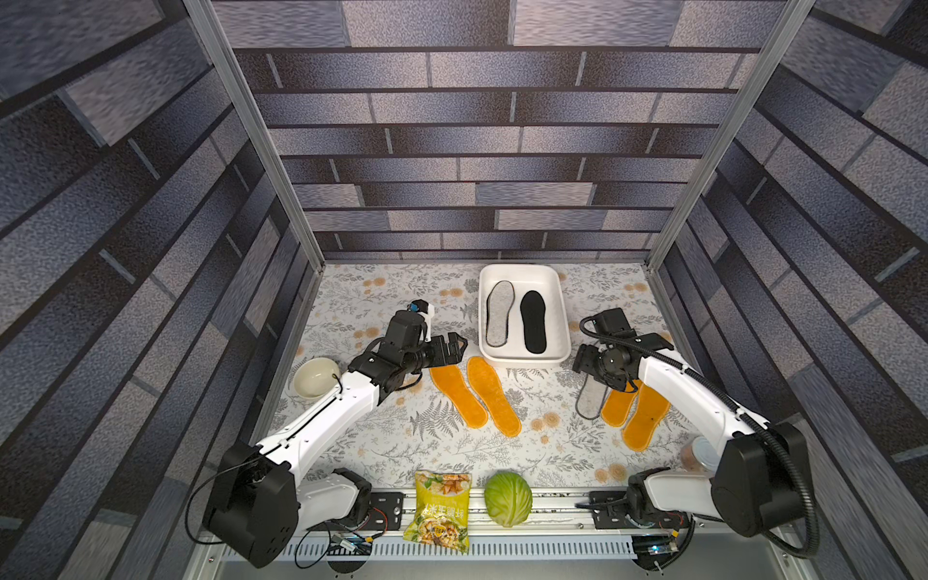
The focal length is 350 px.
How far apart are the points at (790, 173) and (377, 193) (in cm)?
101.1
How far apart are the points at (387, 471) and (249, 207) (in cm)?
73.7
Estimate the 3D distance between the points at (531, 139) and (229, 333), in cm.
90.0
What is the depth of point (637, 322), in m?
1.08
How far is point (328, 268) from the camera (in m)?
1.23
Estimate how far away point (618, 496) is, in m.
0.77
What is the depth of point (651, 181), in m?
1.04
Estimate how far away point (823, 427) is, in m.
0.67
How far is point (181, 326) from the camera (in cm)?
67.7
